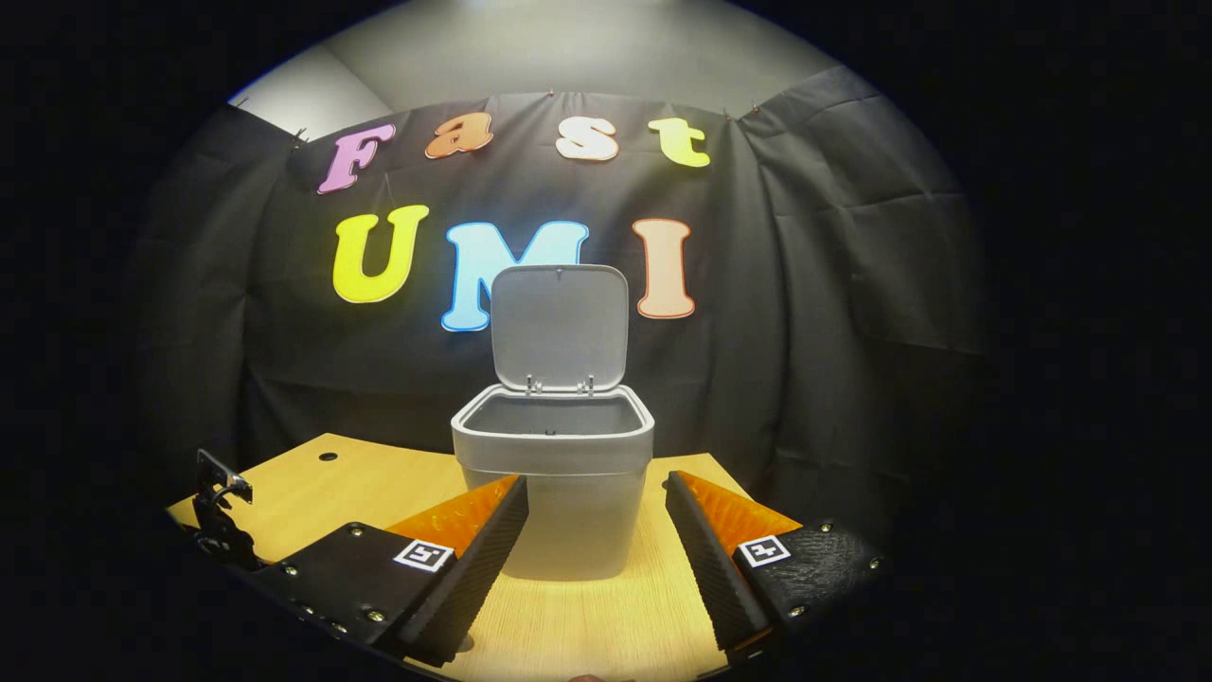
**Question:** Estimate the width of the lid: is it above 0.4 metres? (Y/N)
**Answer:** N

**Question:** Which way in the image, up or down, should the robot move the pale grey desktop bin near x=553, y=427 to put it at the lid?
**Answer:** up

